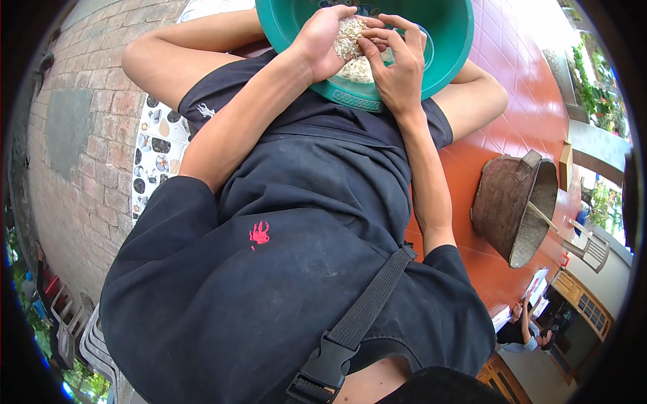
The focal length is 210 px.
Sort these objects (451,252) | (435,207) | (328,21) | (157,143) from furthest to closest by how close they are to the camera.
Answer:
(157,143)
(435,207)
(451,252)
(328,21)

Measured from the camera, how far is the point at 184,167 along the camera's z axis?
0.242 m

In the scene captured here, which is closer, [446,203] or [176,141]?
[446,203]

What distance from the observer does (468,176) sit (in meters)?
0.497

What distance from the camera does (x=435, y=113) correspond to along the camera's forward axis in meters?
0.308

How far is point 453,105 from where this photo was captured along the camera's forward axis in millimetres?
304

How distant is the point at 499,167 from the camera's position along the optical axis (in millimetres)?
435

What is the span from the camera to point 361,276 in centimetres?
19.2

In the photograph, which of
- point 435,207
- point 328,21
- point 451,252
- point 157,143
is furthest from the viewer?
point 157,143

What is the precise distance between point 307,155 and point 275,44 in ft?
0.498

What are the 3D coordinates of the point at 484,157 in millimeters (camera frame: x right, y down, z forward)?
(509, -135, 487)

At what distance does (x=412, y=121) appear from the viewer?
9.96 inches

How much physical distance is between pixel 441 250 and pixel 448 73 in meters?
0.298

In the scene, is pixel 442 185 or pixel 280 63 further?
pixel 442 185

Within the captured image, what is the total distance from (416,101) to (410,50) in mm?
72

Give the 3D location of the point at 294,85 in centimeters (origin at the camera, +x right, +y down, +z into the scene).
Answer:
(-3.1, -13.3, 21.0)

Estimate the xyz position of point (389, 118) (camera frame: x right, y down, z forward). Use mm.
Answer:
(105, -127, 289)

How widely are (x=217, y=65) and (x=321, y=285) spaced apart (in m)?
0.339

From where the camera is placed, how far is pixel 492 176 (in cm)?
45.5

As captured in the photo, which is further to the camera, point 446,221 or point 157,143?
point 157,143

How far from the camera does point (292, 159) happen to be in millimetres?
235

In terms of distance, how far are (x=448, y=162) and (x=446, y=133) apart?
7.77 inches

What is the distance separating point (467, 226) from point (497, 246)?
14.1cm
